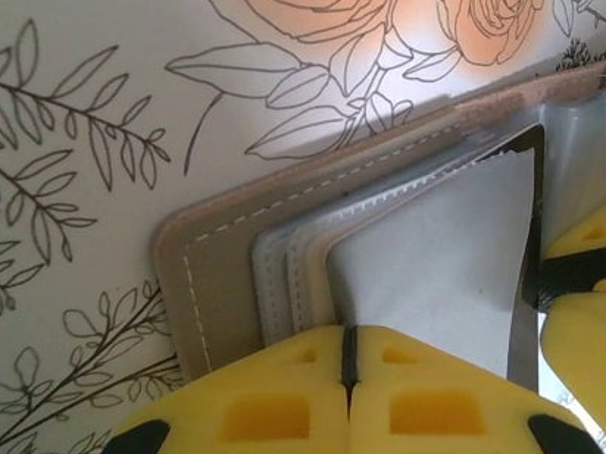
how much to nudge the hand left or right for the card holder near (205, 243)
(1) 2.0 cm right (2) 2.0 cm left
2

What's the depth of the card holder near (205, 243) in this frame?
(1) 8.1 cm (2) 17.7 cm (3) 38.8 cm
1

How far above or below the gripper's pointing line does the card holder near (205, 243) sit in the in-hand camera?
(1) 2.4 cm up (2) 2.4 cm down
1

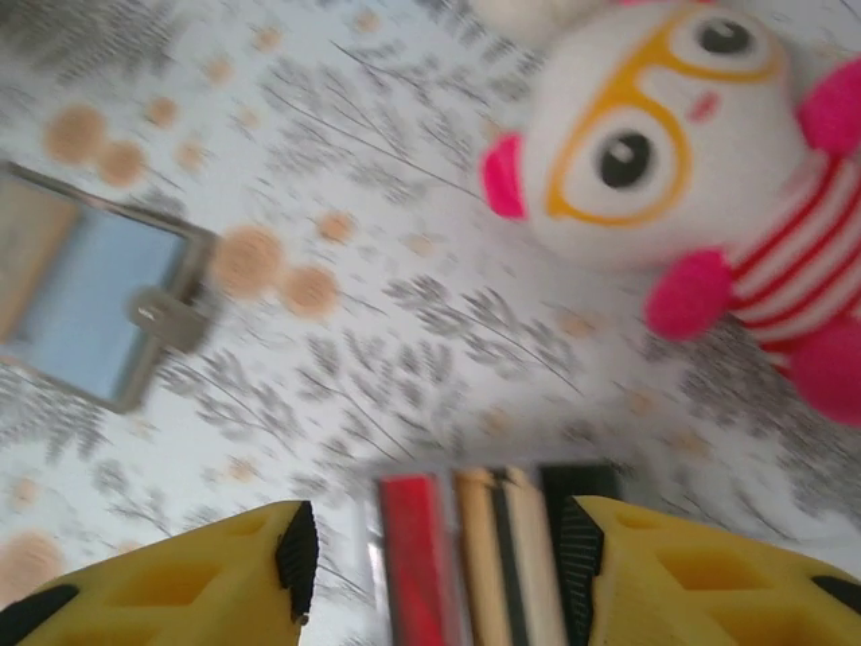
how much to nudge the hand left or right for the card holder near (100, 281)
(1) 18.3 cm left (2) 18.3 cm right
1

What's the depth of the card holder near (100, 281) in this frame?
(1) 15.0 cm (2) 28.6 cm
2

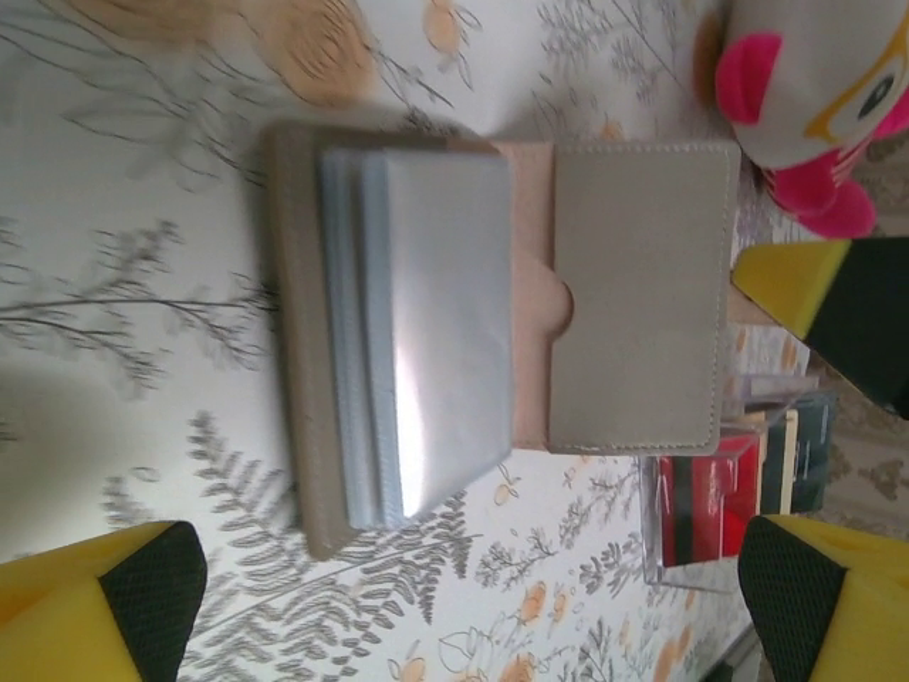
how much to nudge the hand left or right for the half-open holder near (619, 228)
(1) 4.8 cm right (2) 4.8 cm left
1

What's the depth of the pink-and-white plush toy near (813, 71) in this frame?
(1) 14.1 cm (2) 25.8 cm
2

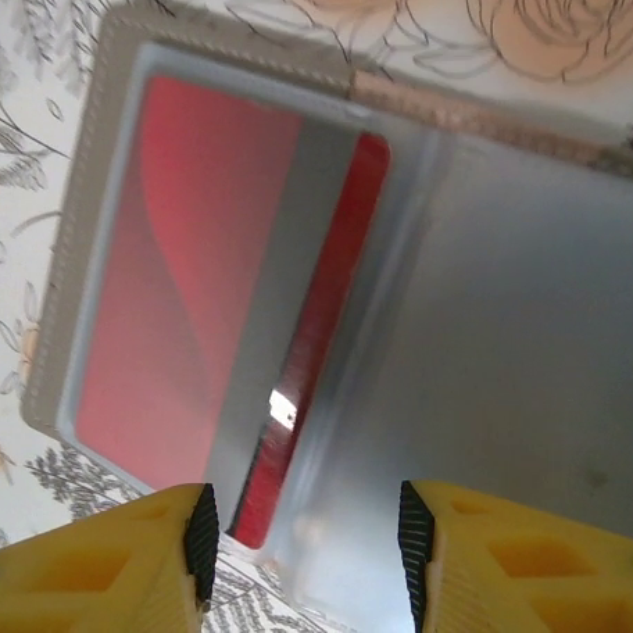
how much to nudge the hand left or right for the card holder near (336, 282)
0.5 cm right

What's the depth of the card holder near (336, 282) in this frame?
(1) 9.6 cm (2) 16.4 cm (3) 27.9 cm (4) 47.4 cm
1

